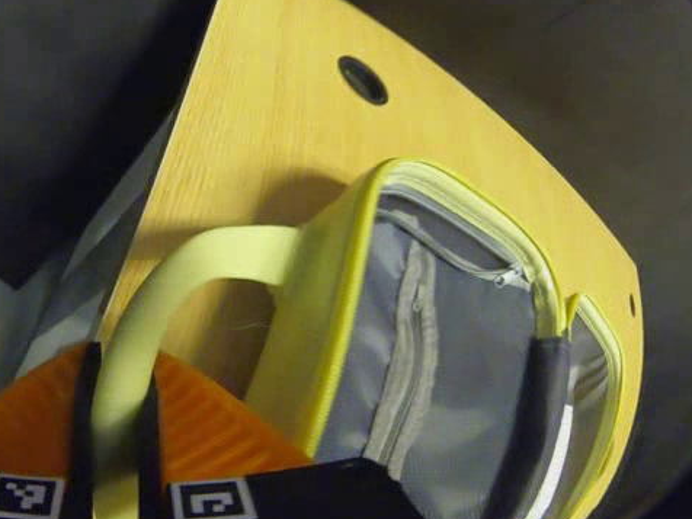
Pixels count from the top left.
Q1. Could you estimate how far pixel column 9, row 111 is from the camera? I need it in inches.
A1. 14 in.

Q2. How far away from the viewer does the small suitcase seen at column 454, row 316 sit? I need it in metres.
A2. 0.30 m.

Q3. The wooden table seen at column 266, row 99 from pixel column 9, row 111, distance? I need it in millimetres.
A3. 292 mm.

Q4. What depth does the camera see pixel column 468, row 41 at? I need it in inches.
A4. 17 in.

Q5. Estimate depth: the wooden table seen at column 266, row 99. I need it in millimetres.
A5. 299 mm.

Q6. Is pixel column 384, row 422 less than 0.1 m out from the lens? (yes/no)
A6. No.

